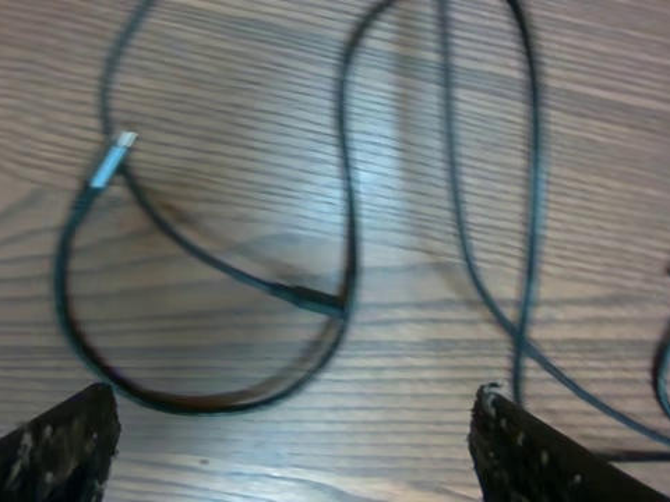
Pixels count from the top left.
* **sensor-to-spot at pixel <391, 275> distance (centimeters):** 22.6
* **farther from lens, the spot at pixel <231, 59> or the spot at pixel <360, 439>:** spot at pixel <360, 439>
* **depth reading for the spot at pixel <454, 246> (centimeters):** 23.0
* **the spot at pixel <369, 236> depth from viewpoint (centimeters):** 22.2
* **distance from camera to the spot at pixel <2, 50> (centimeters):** 18.3
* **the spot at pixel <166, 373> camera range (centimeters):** 21.3
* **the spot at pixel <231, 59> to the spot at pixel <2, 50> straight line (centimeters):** 9.8
